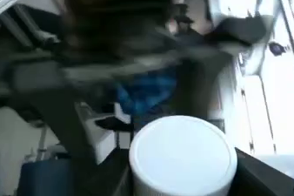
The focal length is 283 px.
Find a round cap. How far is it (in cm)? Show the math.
Location: (183, 158)
Edge pixels: (132, 171), (235, 171)
Apparent size = 235 - 132 = 103 px
Real size ≈ 3.2 cm
Distance from the camera = focal length · real size / apparent size = 283 · 3.2 / 103 = 8.8 cm
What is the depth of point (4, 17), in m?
0.577
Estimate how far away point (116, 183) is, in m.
0.076
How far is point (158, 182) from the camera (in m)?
0.085
